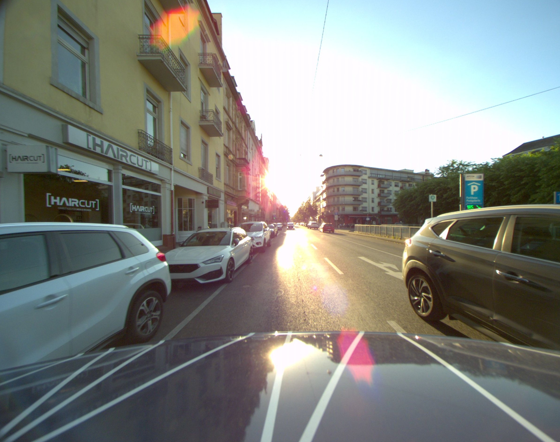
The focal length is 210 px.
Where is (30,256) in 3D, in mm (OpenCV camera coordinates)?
(-2112, 302, 1919)

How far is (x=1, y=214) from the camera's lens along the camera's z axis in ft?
16.7

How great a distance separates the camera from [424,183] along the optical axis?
29.5 m

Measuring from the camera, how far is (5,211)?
5.14 m

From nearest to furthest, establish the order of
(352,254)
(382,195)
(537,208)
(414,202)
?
(352,254)
(537,208)
(414,202)
(382,195)

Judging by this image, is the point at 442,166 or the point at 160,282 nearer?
the point at 160,282

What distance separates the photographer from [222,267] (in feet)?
17.4

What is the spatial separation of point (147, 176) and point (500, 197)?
93.2 ft

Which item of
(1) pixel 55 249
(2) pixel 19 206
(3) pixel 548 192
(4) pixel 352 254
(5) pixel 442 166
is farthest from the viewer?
(5) pixel 442 166

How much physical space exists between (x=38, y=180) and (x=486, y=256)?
27.2 ft

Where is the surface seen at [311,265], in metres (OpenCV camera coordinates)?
(1.21, 1.71, 8.01)

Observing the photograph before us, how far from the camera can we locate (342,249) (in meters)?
12.4

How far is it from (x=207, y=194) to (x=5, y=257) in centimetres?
1549

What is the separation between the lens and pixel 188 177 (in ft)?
43.7

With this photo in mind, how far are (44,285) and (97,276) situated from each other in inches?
23.3

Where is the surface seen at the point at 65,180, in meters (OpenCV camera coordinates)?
(-6.28, -1.19, 6.63)

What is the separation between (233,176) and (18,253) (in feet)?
74.6

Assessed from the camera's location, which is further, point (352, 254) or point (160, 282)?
point (352, 254)

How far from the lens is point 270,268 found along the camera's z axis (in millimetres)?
7900

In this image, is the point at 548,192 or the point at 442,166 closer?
the point at 548,192

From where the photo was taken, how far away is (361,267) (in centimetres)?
743

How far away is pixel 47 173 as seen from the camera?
506cm

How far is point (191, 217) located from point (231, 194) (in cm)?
603
